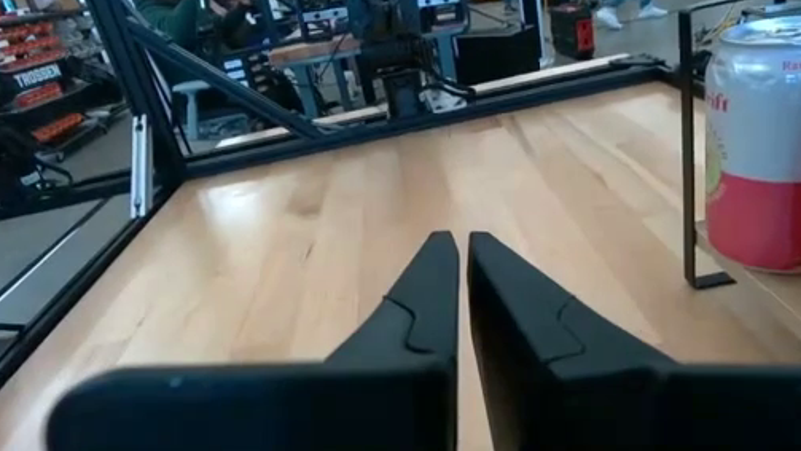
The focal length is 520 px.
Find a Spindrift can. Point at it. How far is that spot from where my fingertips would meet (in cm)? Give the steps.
Where the fingertips would meet: pixel (458, 258), depth ~ 10.9 cm
Spindrift can: pixel (789, 61), depth ~ 22.4 cm
Ahead = object depth - fingertip depth = 22.4 - 10.9 = 11.5 cm
Right of the fingertips ~ 15.7 cm
Down from the fingertips ~ -6.7 cm
Total distance = sqrt(ahead**2 + right**2 + down**2) = sqrt(11.5**2 + 15.7**2 + (-6.7)**2) = 20.6 cm
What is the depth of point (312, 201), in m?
0.591
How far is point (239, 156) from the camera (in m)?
0.749
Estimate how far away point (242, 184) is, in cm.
69.0
